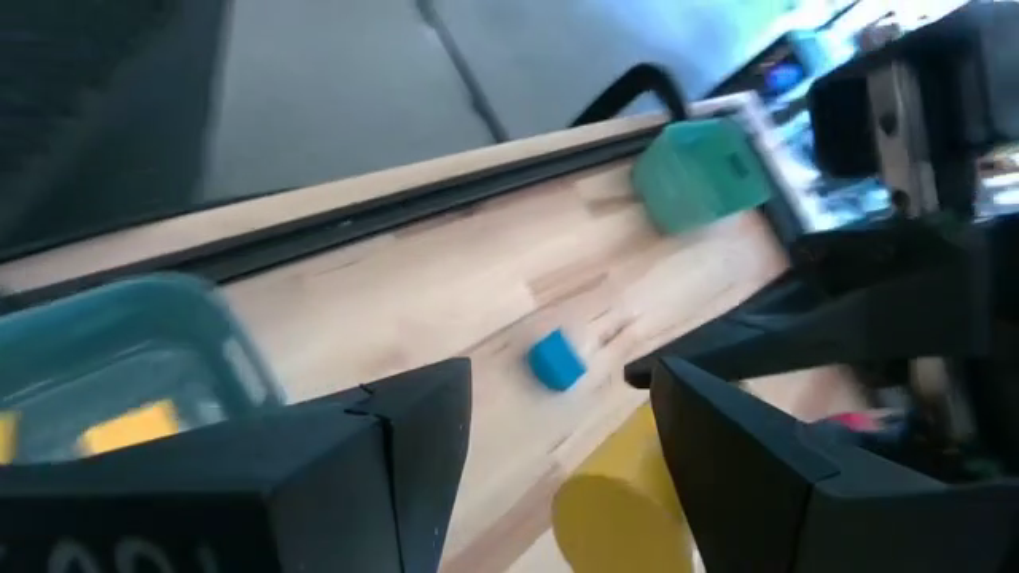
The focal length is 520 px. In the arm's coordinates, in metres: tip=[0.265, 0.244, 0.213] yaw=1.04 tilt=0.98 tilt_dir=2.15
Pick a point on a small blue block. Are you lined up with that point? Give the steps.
Small blue block: at (558, 366)
Where the gripper would land if lowered vertically: (305, 492)
Offset right in the image ≈ 0.153 m
Offset up in the image ≈ 0.093 m
Image right, in the arm's axes = (cos(yaw), sin(yaw)) = (cos(1.04), sin(1.04)) = (0.506, 0.862)
Image up, in the arm's axes = (-sin(yaw), cos(yaw)) = (-0.862, 0.506)
Move = offset right × image right + offset up × image up = 0.153 × (0.506, 0.862) + 0.093 × (-0.862, 0.506) = (-0.003, 0.179) m
New position = tip + move = (0.265, 0.244) + (-0.003, 0.179) = (0.262, 0.423) m
Distance to move = √((-0.003)² + 0.179²) = 0.179 m
Lined up (within 0.02 m)? 0.179 ≥ 0.02, so no
